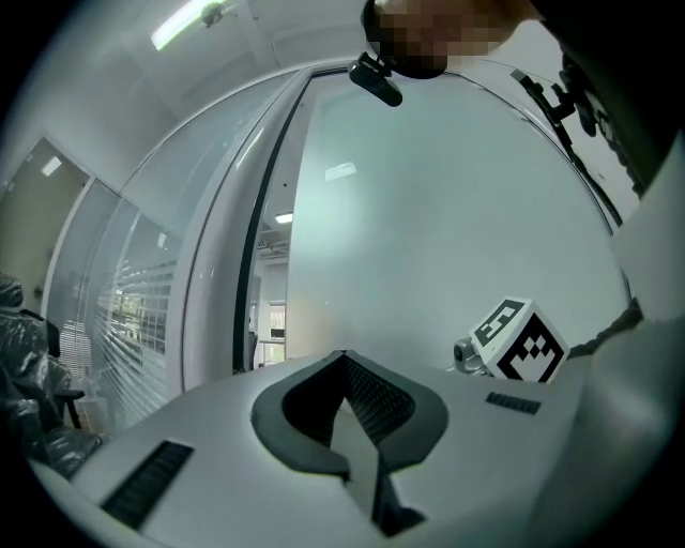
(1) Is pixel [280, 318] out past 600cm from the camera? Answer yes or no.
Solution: no
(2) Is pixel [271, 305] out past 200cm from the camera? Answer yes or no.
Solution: yes
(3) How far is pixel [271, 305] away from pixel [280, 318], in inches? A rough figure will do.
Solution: 20in
